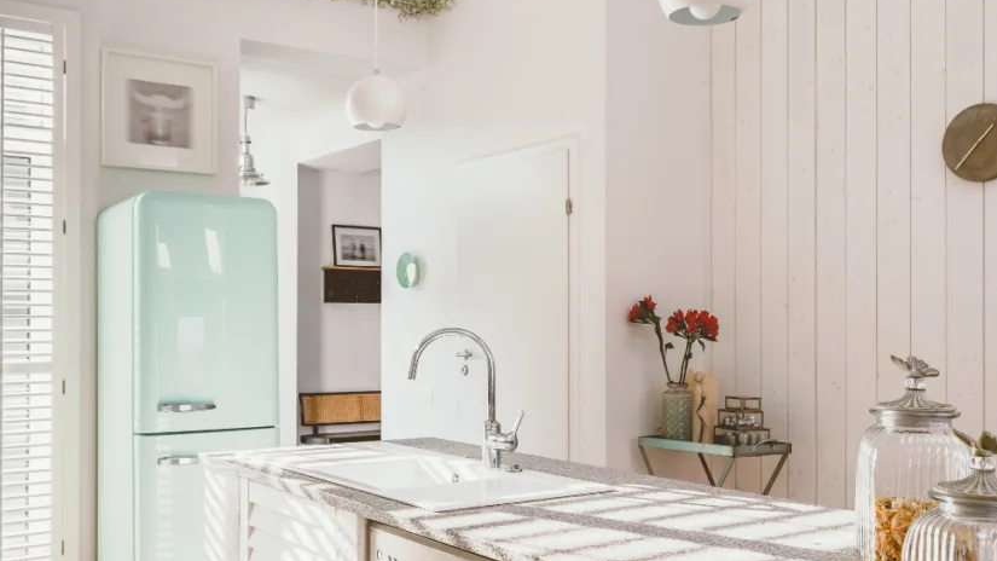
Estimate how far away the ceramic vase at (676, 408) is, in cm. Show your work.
Edge pixels: (678, 384), (678, 440)
Physical size ≈ 24.1 cm
Apparent size = 440 - 384 = 56 px
Focal length ≈ 930 px
Depth = focal length * physical size / apparent size = 930 * 24.1 / 56 = 400.2 cm
